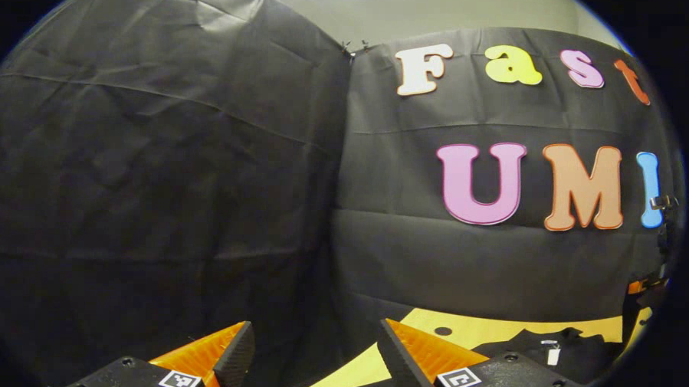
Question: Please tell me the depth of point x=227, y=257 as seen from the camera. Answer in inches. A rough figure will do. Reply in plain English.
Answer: Roughly 19 inches.

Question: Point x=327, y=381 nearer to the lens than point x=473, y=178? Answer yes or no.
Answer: yes

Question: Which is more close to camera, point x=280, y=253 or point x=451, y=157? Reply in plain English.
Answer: It's point x=280, y=253.

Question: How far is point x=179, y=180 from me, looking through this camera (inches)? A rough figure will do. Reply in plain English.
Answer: It's about 15 inches away.

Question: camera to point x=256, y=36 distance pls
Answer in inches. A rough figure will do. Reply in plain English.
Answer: Close to 22 inches.

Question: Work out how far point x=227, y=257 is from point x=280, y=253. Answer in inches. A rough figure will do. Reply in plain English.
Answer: My estimate is 7 inches.

